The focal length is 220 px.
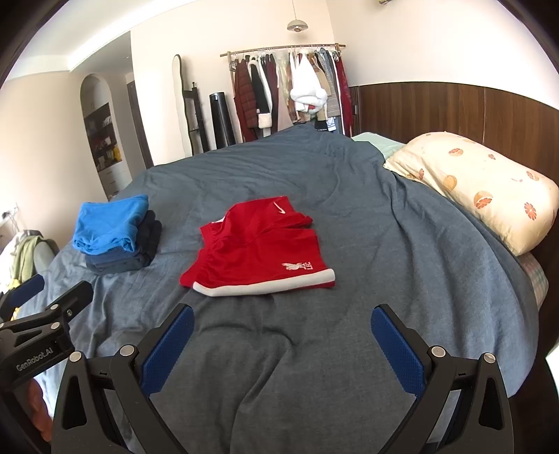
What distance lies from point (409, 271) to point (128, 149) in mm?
4009

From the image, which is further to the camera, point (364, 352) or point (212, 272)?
point (212, 272)

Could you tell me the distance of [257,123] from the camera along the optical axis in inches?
58.40

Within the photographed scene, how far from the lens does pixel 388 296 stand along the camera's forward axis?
0.958 feet

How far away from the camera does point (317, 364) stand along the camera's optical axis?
8.01 inches

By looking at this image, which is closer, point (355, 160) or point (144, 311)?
point (144, 311)

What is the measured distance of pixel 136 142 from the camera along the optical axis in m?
2.867

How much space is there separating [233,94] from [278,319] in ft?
5.969

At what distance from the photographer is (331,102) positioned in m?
1.409

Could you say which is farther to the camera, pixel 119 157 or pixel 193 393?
pixel 119 157

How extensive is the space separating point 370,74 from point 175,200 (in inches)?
59.33

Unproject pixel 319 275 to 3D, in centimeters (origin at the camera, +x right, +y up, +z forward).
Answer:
(5.7, -5.5, 33.6)

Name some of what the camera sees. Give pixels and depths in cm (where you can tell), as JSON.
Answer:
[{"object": "patterned pillow", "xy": [479, 185]}, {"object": "shorts", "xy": [115, 232], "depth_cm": 39.1}]

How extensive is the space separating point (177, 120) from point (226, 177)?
1443mm

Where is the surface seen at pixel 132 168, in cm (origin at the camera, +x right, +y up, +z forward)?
(-258.1, 123.3, 286.7)

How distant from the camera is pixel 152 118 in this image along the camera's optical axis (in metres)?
1.652

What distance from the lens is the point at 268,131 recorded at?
162.3 centimetres

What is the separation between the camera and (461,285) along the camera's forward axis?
0.250m
